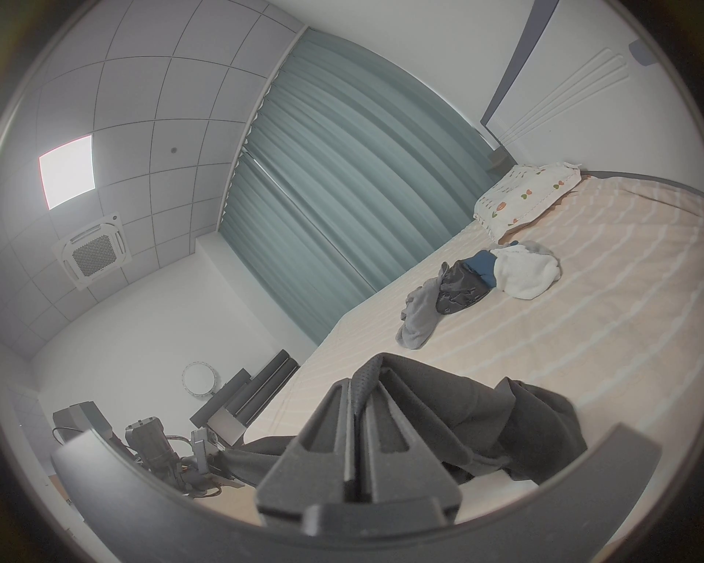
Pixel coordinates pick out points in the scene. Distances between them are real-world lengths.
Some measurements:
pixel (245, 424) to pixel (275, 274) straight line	2.1 m
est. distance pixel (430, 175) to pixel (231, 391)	3.2 m
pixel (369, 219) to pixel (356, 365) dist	1.4 m
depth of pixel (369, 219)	1.8 m
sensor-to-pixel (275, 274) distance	2.7 m
